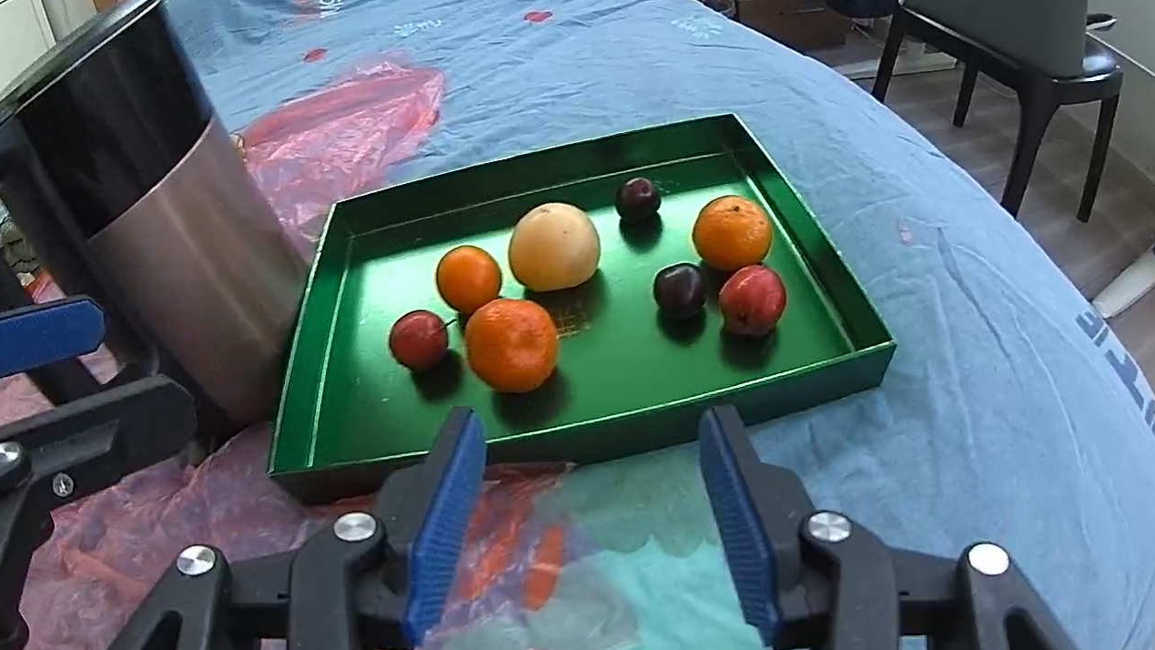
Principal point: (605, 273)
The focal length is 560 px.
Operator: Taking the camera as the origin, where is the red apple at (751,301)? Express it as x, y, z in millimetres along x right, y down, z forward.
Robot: (78, 13, 263)
